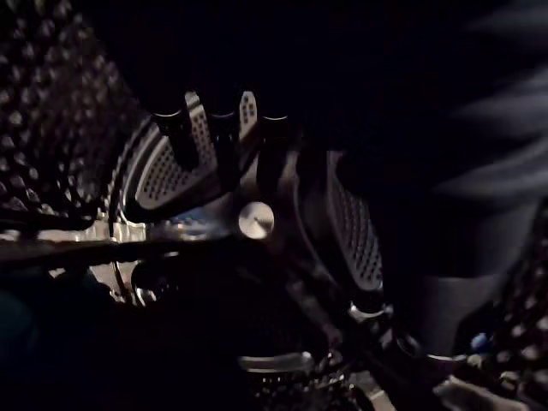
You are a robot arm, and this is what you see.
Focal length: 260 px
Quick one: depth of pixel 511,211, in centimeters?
around 7.5 centimeters
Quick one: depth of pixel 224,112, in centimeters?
around 12.7 centimeters
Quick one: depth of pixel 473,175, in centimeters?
around 7.0 centimeters
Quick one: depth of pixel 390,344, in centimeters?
around 13.8 centimeters
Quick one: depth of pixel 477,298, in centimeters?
around 9.7 centimeters
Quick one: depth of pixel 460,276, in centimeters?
around 9.6 centimeters
